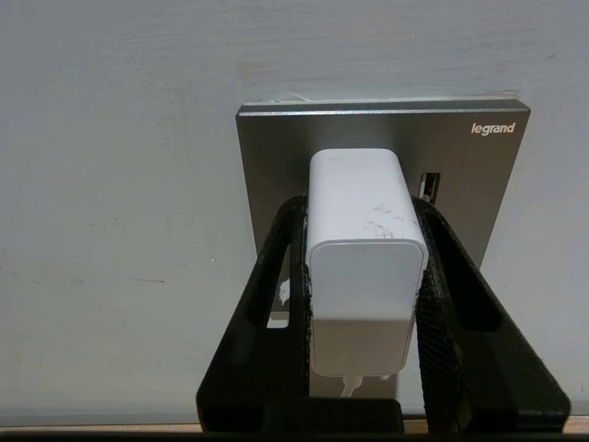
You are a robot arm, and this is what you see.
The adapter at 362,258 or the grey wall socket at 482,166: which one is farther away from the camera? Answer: The grey wall socket
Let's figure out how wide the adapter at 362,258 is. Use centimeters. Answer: 2.9 centimeters
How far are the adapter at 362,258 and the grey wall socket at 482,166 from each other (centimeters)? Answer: 6.7 centimeters
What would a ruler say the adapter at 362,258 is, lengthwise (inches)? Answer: 2.9 inches
